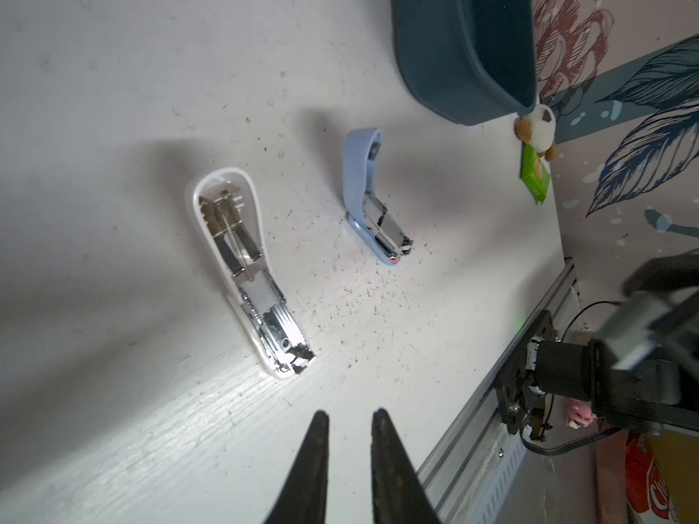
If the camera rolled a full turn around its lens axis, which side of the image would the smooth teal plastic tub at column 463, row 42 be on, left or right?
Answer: right
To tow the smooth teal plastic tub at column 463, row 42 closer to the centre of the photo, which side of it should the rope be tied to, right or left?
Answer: left
